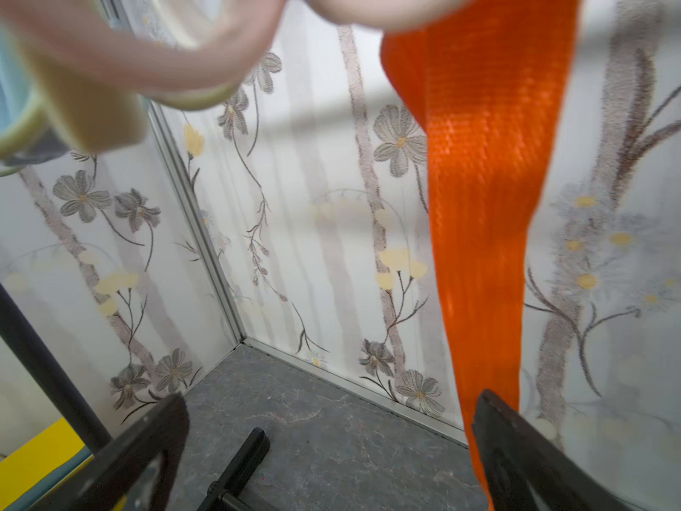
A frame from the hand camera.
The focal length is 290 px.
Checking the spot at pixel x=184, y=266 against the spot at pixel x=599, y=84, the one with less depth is the spot at pixel x=599, y=84.
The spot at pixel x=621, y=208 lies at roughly 0.335 m from the camera.
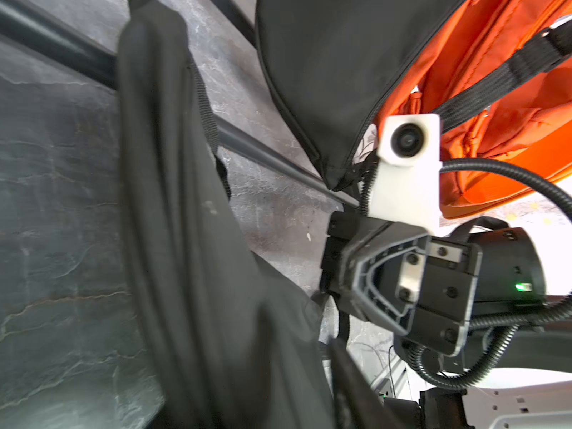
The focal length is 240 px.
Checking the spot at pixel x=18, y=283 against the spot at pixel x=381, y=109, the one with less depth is the spot at pixel x=18, y=283.
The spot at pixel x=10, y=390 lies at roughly 0.092 m from the camera.
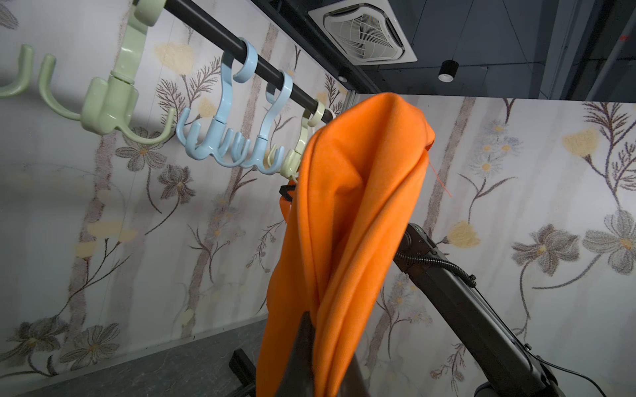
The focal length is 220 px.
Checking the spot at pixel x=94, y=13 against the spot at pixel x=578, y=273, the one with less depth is the spot at pixel x=94, y=13.
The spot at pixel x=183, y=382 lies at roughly 0.550 m from the camera.
